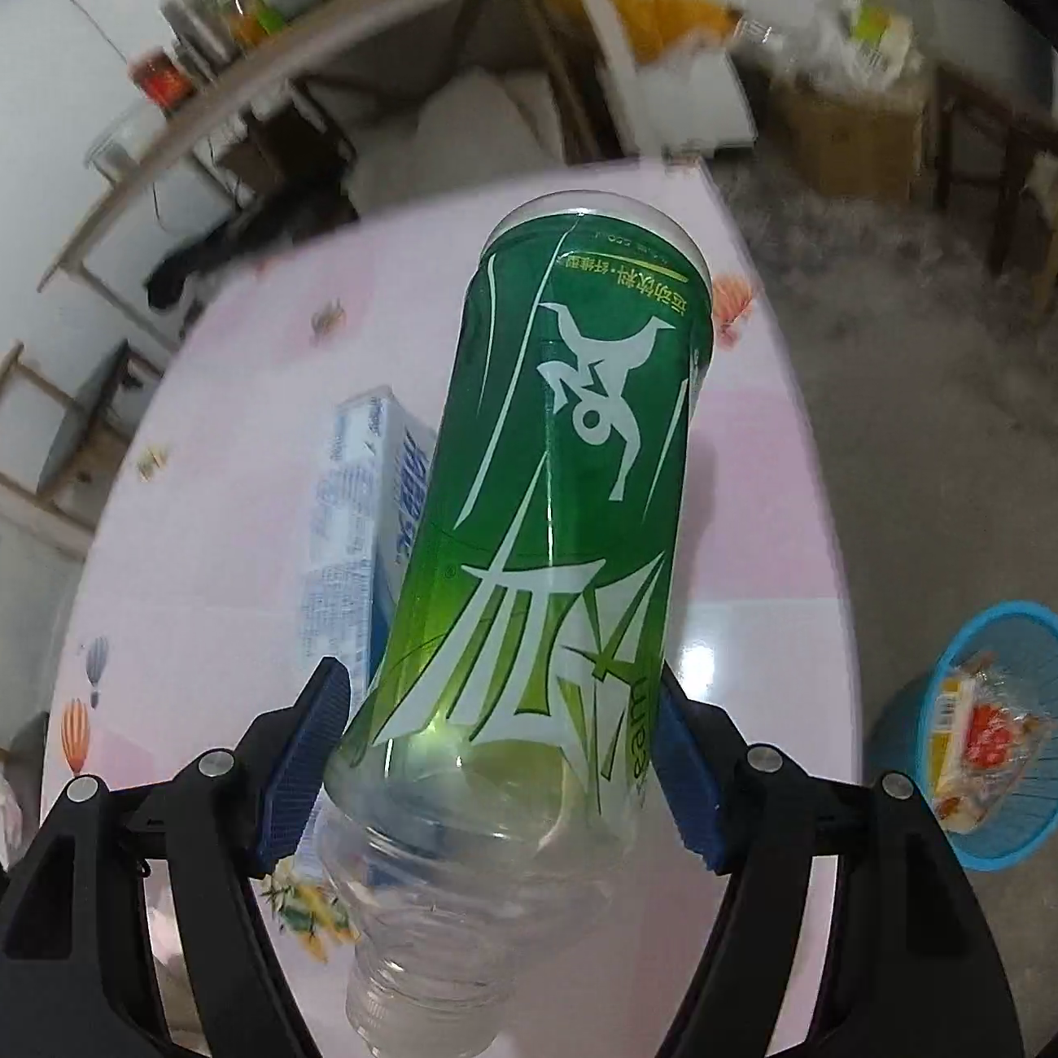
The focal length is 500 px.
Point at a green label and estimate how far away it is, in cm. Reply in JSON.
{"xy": [557, 487], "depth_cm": 9.2}
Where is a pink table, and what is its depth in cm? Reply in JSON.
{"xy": [231, 391], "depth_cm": 38.8}
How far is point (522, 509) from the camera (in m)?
0.092
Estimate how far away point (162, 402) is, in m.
0.471
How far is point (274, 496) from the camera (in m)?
0.289
